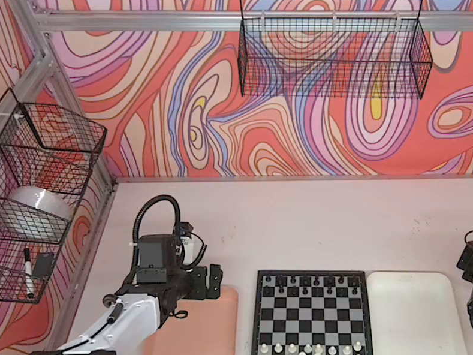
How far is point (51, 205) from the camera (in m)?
0.74
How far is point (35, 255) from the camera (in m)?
0.77
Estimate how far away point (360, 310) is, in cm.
95.0
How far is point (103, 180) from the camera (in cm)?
123.4
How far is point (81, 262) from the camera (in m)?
1.11
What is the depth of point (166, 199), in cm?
75.2
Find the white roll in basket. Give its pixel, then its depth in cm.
(30, 213), 71.0 cm
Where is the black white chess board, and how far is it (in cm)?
(308, 324), 93.8 cm
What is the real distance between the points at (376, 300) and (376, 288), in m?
0.03
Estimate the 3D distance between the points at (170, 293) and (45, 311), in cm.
47.0
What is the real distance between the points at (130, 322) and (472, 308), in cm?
55.0
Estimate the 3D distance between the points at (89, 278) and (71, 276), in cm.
8.4
